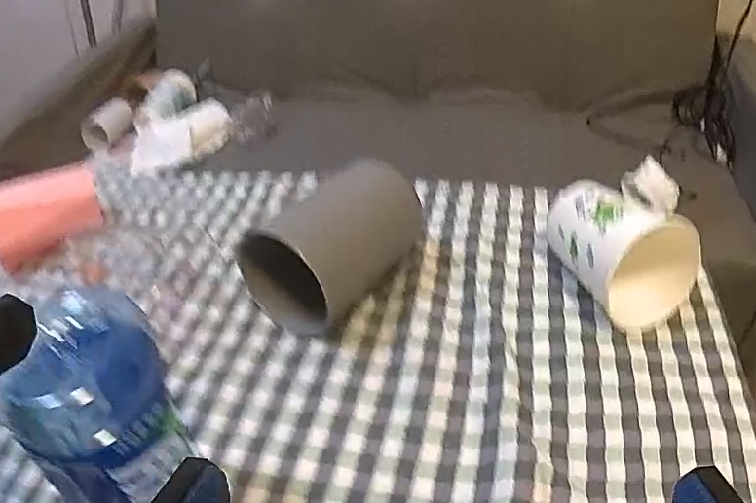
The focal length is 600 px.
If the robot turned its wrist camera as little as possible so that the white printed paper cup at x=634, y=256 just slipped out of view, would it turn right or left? left
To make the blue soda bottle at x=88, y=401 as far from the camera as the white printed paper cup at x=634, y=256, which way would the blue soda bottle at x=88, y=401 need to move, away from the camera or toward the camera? away from the camera
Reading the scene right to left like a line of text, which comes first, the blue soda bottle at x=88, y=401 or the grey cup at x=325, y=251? the grey cup
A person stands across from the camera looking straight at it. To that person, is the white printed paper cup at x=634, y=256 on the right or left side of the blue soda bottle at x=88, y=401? left
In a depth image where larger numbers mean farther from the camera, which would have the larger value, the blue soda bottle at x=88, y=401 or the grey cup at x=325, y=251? the grey cup
